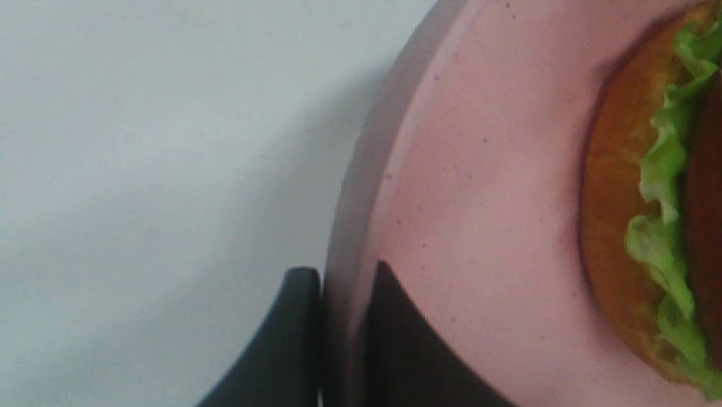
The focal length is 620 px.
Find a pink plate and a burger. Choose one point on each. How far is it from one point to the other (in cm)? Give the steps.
Pink plate: at (461, 194), depth ≈ 13.9 cm
Burger: at (651, 177), depth ≈ 14.5 cm
Offset in the image plane ≈ 4.5 cm
Depth offset = 14.5 − 13.9 = 0.6 cm
Distance = √(offset in the image plane² + depth offset²) = √(4.5² + 0.6²) = 4.5 cm
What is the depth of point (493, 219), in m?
0.146
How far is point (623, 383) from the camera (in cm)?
16.5
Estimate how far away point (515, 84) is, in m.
0.146
